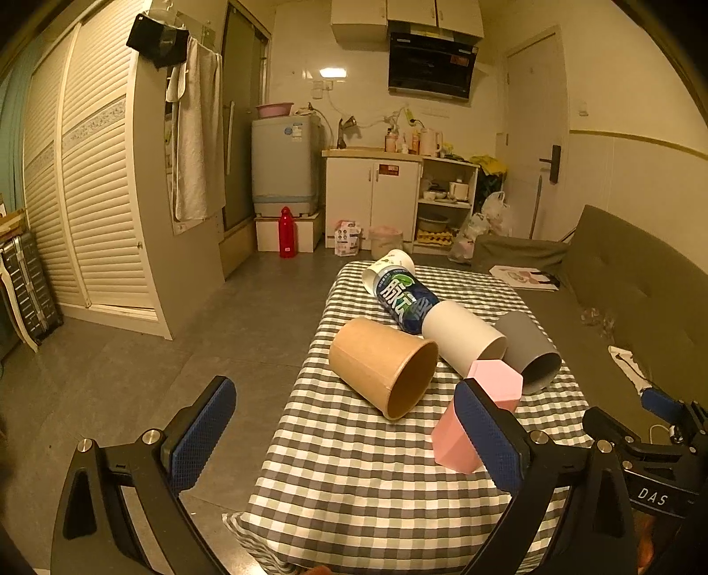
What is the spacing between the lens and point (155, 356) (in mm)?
988

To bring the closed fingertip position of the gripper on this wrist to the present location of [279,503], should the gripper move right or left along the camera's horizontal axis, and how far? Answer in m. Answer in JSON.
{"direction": "left", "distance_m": 0.052}

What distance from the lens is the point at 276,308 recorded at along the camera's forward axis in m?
1.382

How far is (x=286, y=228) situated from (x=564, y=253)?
1792 mm

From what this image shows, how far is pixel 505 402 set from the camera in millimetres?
161

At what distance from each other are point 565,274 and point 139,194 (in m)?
1.932

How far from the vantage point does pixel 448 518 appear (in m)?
0.158

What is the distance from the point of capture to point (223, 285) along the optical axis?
5.186 ft

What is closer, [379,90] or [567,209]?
[567,209]

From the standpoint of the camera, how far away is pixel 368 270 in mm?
471

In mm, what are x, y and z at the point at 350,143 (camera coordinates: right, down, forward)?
(54, -1390, 2086)

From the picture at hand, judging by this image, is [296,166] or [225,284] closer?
[225,284]

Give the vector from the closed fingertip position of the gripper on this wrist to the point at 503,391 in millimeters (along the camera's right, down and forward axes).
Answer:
(118, 30, 38)

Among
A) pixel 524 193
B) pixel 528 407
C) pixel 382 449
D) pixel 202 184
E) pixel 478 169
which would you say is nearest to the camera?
pixel 382 449

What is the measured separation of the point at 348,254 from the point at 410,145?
106.0 cm

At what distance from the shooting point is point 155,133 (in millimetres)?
754

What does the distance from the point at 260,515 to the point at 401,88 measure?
2.546 metres

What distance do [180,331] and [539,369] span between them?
137.6 centimetres

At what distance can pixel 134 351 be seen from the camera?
3.268 ft

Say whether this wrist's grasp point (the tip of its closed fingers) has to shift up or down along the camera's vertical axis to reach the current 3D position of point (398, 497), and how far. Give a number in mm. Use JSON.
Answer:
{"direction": "down", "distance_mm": 127}

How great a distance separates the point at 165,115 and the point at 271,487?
1.340 meters

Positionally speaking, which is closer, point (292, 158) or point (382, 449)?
point (382, 449)

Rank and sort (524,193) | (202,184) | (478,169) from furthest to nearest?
(478,169), (524,193), (202,184)

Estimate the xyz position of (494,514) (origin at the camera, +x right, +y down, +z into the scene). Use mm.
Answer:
(128, 181, 152)

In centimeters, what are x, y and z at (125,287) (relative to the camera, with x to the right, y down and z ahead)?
(-106.0, -7.5, 101.1)

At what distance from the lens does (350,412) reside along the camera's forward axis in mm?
265

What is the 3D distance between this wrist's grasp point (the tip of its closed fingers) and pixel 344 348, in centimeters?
13.6
